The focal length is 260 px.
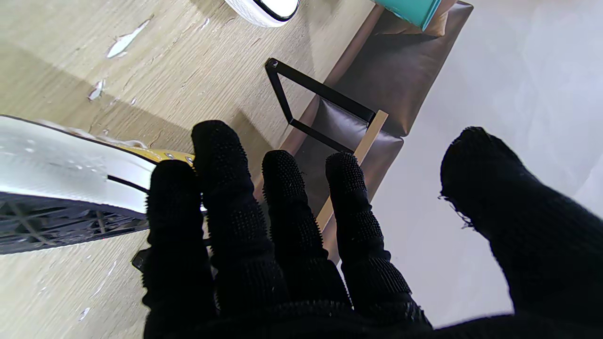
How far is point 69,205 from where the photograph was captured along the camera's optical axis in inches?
4.16

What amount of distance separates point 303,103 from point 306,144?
0.277 feet

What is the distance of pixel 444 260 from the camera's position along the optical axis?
449mm

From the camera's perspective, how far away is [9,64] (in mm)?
118

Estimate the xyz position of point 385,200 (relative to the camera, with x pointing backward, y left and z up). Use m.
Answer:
(-0.497, -0.149, -0.065)

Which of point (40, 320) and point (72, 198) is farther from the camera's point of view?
point (40, 320)

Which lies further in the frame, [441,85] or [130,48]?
[441,85]

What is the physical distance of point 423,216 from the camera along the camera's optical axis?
476 millimetres

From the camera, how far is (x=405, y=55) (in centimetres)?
58.0

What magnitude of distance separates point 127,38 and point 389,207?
17.94 inches

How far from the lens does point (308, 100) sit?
541mm

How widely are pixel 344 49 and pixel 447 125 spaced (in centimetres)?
28.1

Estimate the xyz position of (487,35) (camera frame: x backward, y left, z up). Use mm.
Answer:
(-570, -401, 295)

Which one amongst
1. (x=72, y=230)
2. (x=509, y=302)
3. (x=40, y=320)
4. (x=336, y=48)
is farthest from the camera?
(x=336, y=48)

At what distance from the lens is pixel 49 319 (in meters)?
0.22

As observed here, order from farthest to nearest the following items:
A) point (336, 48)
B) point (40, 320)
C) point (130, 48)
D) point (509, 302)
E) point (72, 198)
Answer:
point (336, 48) → point (509, 302) → point (40, 320) → point (130, 48) → point (72, 198)

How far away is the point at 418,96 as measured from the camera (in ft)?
1.80

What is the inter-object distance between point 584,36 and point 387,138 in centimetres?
48.4

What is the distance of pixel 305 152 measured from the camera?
1.774ft

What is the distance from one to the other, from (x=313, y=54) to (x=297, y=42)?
0.08 meters

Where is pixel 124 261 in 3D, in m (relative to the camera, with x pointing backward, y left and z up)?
(-0.277, 0.199, -0.102)

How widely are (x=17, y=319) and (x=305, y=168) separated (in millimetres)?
421

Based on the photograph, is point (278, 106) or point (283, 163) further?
point (278, 106)
